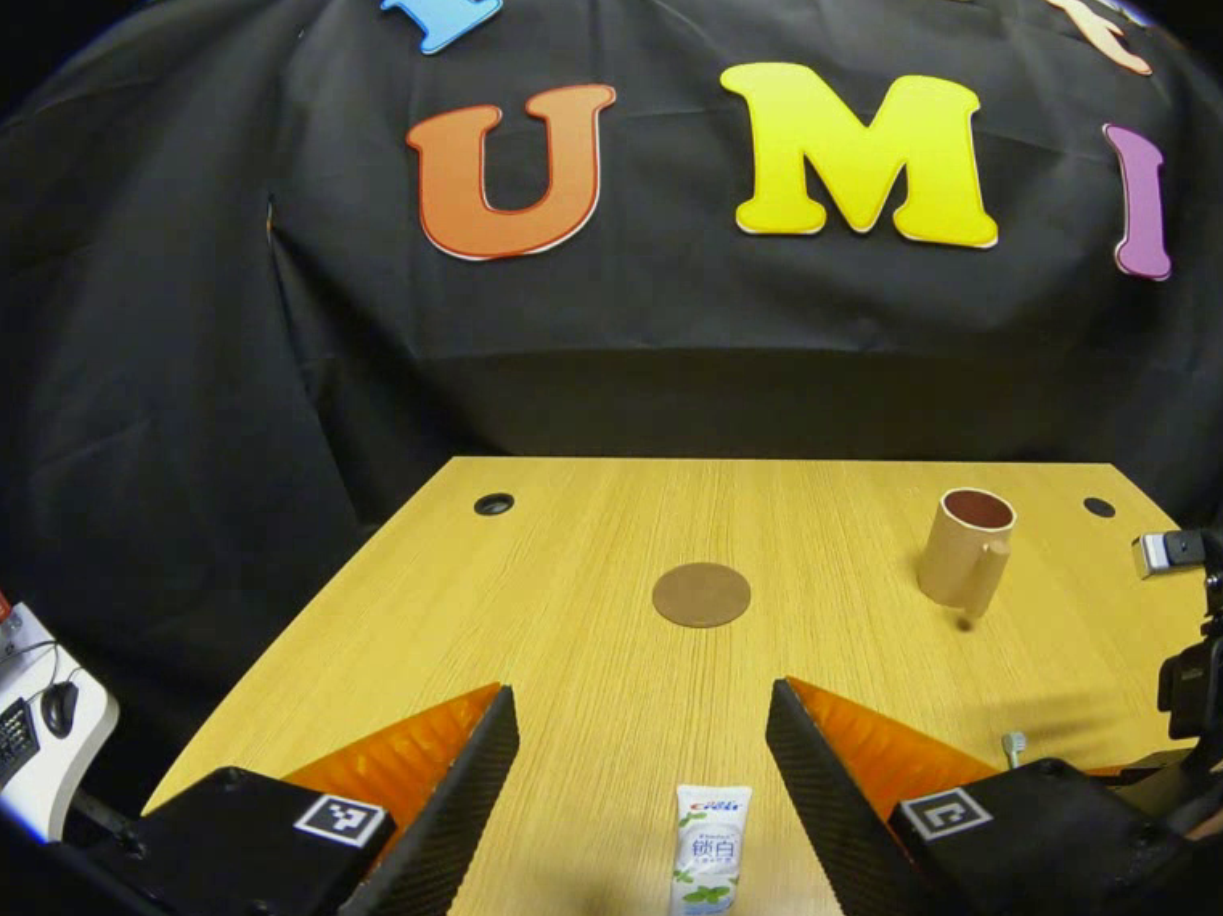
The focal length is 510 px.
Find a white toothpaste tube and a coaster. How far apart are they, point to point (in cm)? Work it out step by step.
White toothpaste tube: pixel (709, 873), depth ≈ 19.3 cm
Coaster: pixel (701, 595), depth ≈ 40.8 cm
Gap across the image ≈ 12.7 cm
Depth gap = 40.8 - 19.3 = 21.5 cm
Straight-line distance = sqrt(gap across the image^2 + depth gap^2) = sqrt(12.7^2 + 21.5^2) = 25.0 cm
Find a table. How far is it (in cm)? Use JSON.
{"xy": [589, 539], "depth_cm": 49.3}
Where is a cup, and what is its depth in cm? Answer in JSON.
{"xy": [966, 547], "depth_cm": 32.9}
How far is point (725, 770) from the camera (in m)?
0.261
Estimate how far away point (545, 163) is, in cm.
50.3
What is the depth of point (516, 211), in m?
0.531
